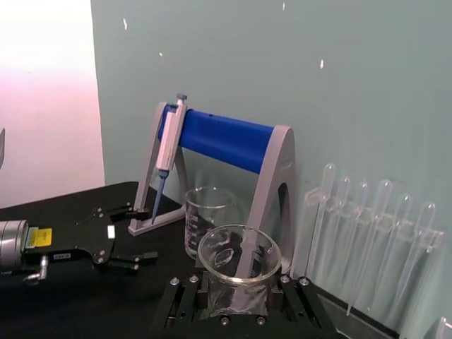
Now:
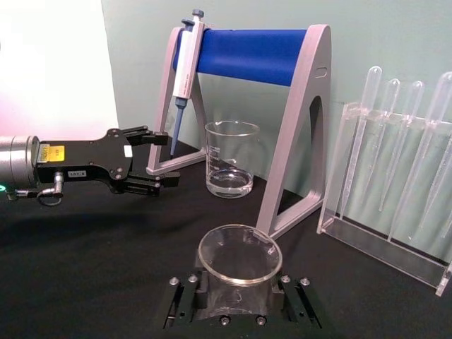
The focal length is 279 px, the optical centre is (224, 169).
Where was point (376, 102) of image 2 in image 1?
[332, 191]
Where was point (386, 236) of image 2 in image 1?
[347, 307]
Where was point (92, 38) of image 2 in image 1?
[84, 91]
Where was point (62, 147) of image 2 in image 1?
[50, 230]
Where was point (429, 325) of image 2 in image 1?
out of view
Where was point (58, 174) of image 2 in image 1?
[44, 259]
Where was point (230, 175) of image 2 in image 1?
hidden
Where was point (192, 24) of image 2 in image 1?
[176, 106]
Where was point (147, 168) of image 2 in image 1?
[129, 227]
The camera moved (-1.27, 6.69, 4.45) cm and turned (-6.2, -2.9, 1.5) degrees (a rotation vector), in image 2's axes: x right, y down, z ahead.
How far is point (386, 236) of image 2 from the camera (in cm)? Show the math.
Match in image 1: (347, 307)
Lens distortion: small
Without the rotation = (347, 307) rotated by (6.2, 2.9, -1.5) degrees = (361, 271)
Disparity in y = 271 - 236 = 35 px
Pixels from centre = 271 - 169 = 102 px
Depth = (focal length * move down - pixels from centre * move ahead) / disparity = (279 * 6.69 - 102 * 4.45) / 35 = (1866.51 - 453.9) / 35 = 1412.61 / 35 = 40.4 cm
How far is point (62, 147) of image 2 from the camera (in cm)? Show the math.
Match in image 1: (50, 230)
Lens distortion: small
Without the rotation = (50, 230) rotated by (6.2, 2.9, -1.5) degrees = (73, 202)
Disparity in y = 202 - 147 = 55 px
Pixels from centre = 202 - 169 = 33 px
Depth = (focal length * move down - pixels from centre * move ahead) / disparity = (279 * 6.69 - 33 * 4.45) / 55 = (1866.51 - 146.85) / 55 = 1719.66 / 55 = 31.3 cm
